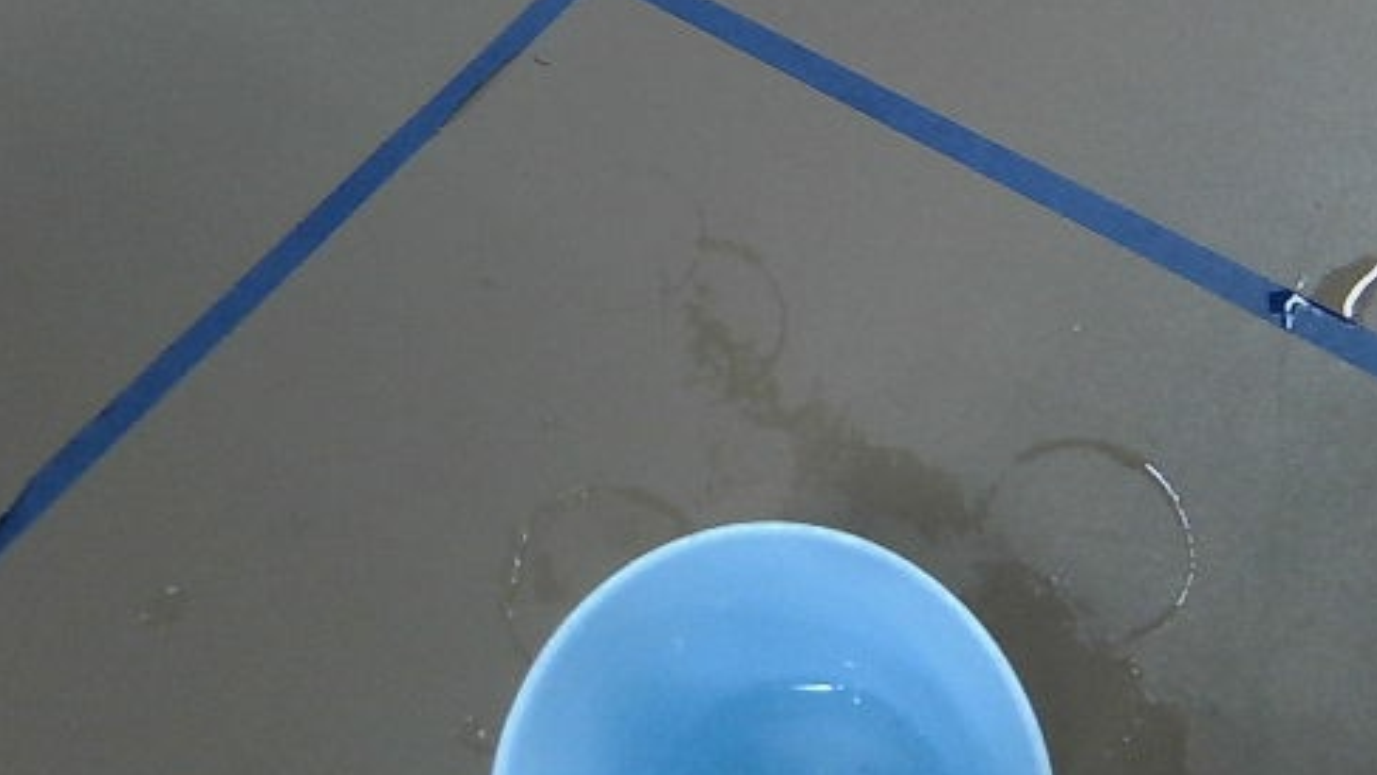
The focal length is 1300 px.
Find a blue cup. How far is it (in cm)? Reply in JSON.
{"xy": [773, 714], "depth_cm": 24.6}
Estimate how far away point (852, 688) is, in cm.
24.5
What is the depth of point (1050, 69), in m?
0.339
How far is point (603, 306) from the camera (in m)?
0.314
